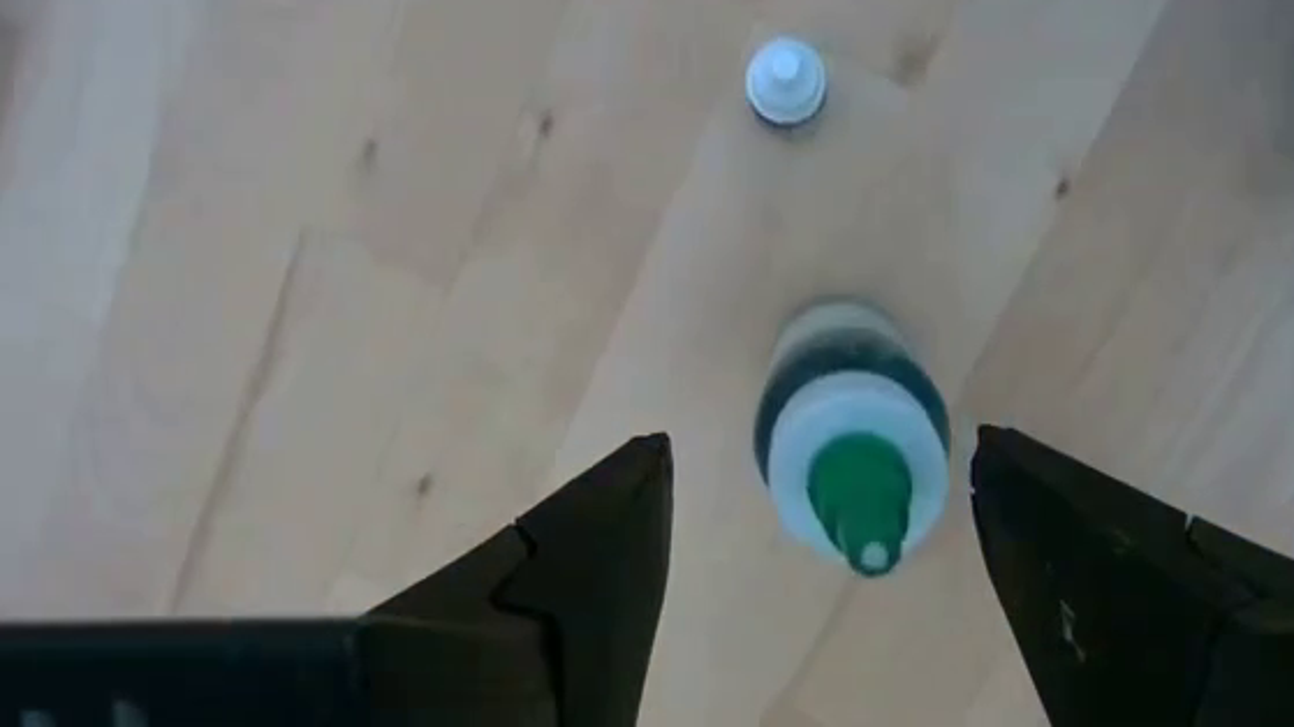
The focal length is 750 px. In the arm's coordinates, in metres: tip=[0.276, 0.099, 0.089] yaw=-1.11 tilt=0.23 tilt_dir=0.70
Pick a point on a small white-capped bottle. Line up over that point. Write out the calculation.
Small white-capped bottle: pixel (788, 82)
Where the gripper would land: (806, 347)
Offset right in the picture ≈ -0.005 m
Offset up in the picture ≈ 0.065 m
Picture right, in the arm's axes = (cos(yaw), sin(yaw)) = (cos(-1.11), sin(-1.11)) = (0.445, -0.896)
Picture up, in the arm's axes = (-sin(yaw), cos(yaw)) = (0.896, 0.445)
Move = offset right · picture right + offset up · picture up = -0.005 · (0.445, -0.896) + 0.065 · (0.896, 0.445) = (0.056, 0.033) m
Goal = tip + move = (0.276, 0.099) + (0.056, 0.033) = (0.332, 0.132) m
Length of the move = √(0.056² + 0.033²) = 0.065 m
Already lined up (within 0.02 m)? 0.065 ≥ 0.02, so no
